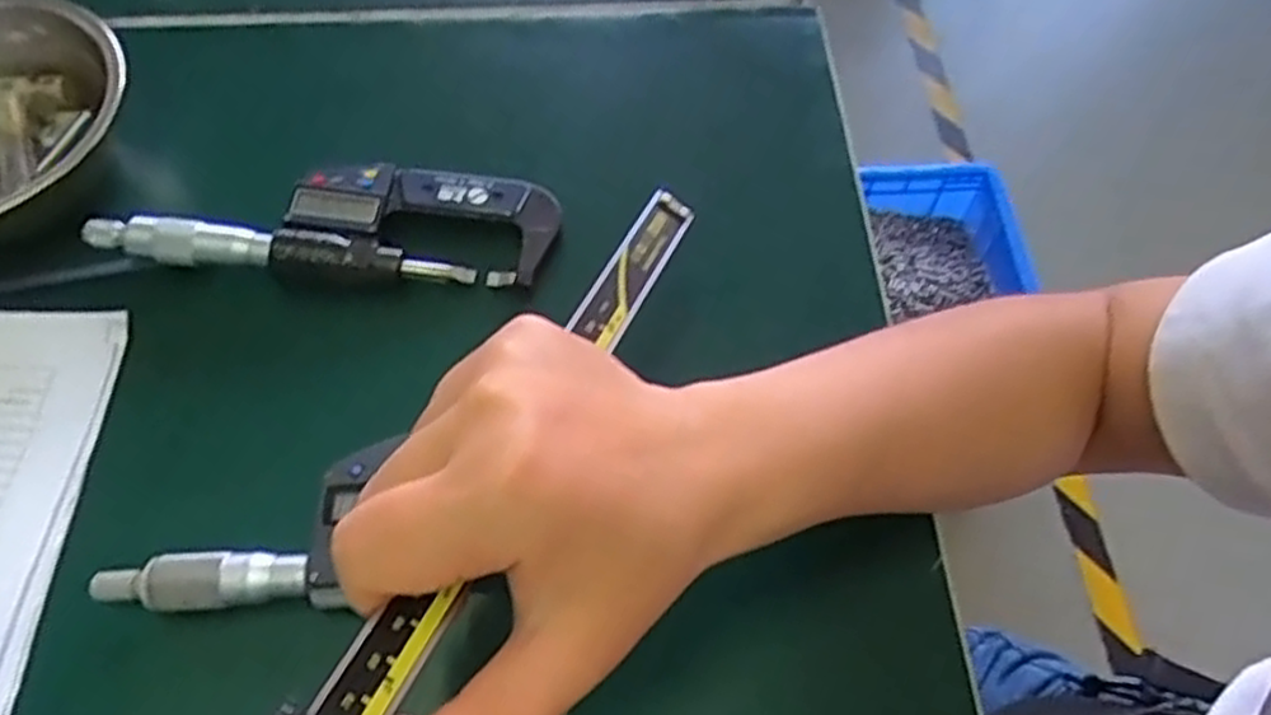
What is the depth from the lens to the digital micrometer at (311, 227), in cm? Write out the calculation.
Opposite edges: (86, 221), (556, 239)
Real span across the view: about 20.0 cm
Span in the image = sqrt((556 - 86)^2 + (239 - 221)^2) = 470 px
Focal length: about 920 px
Distance from the camera = focal length * real span / span in the image = 920 * 20.0 / 470 = 39.1 cm
